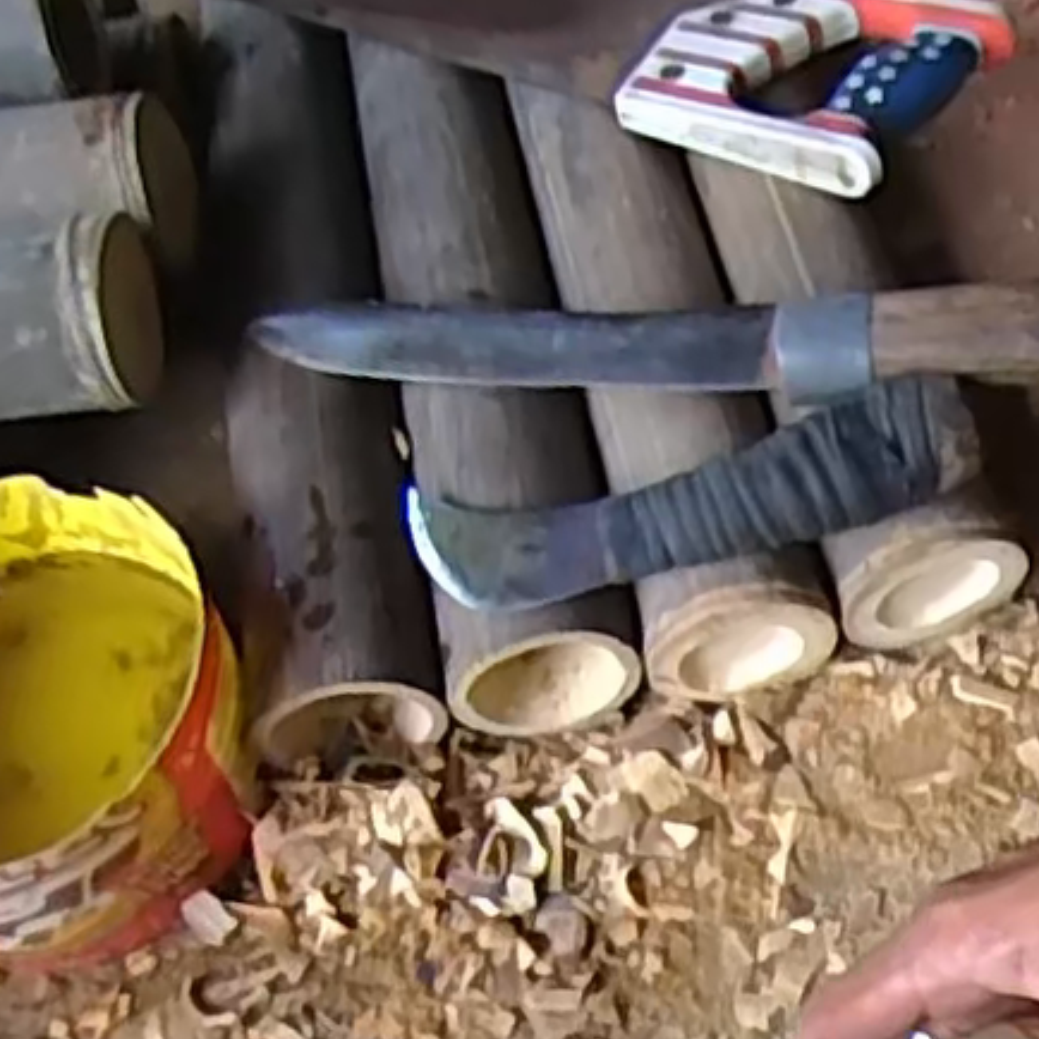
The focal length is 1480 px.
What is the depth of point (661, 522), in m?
0.528
